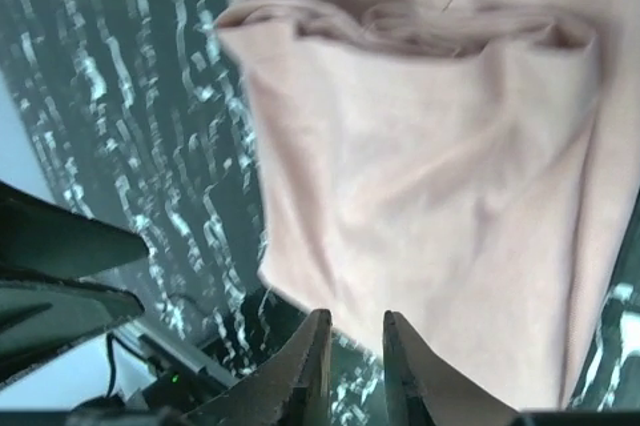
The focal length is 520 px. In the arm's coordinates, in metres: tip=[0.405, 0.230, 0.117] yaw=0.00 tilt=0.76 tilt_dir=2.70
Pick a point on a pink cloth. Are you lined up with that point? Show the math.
Pink cloth: at (455, 81)
Where the gripper would land if lowered vertically: (501, 210)
Offset right in the image ≈ -0.023 m
Offset up in the image ≈ 0.047 m
Image right, in the arm's axes = (cos(yaw), sin(yaw)) = (cos(0.00), sin(0.00)) = (1.000, 0.000)
Image up, in the arm's axes = (-sin(yaw), cos(yaw)) = (0.000, 1.000)
Move = offset right × image right + offset up × image up = -0.023 × (1.000, 0.000) + 0.047 × (0.000, 1.000) = (-0.023, 0.047) m
Goal = tip + move = (0.405, 0.230) + (-0.023, 0.047) = (0.382, 0.277) m
Length of the move = √((-0.023)² + 0.047²) = 0.052 m
Lined up (within 0.02 m)? 0.052 ≥ 0.02, so no
